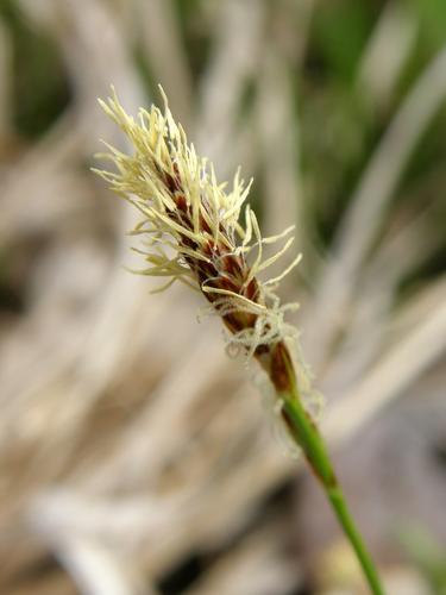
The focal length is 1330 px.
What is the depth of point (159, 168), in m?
0.075
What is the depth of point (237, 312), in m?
0.078
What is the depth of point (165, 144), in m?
0.077
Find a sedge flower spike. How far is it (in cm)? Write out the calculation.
Location: (202, 233)
Edge pixels: (112, 95), (307, 383)
Span in the image = √((307 − 112)² + (383 − 95)²) = 348 px
True span ≈ 2.0 cm
Distance from the camera = focal length × true span ÷ span in the image = 1330 × 2.0 ÷ 348 = 7.6 cm
